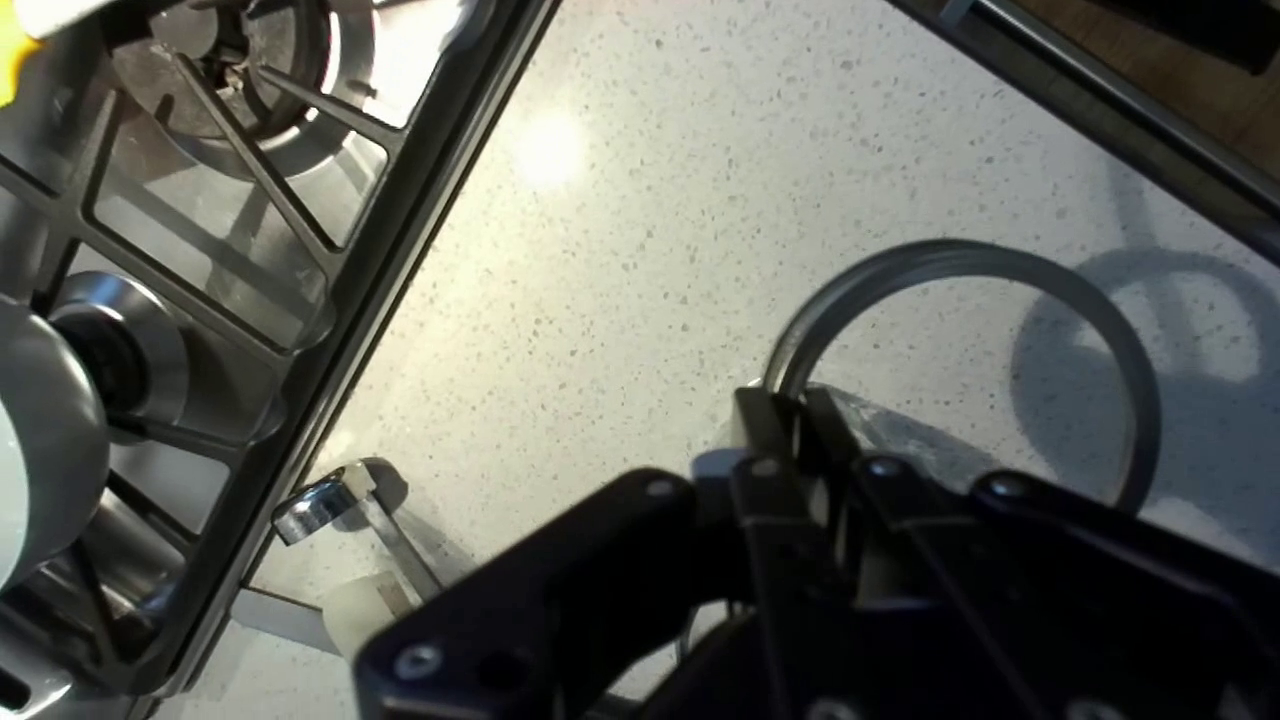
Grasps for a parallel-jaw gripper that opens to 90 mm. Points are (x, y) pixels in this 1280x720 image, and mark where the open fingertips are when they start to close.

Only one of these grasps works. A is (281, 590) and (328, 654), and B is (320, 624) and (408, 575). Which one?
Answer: B

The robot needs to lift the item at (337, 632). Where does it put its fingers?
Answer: [[336, 564], [384, 628]]

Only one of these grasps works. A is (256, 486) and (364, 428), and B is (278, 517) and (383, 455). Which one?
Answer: B

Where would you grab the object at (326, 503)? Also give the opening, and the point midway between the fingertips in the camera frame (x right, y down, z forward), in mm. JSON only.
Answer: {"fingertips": [[310, 459], [357, 523]], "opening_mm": 44, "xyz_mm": [-175, 73, 414]}

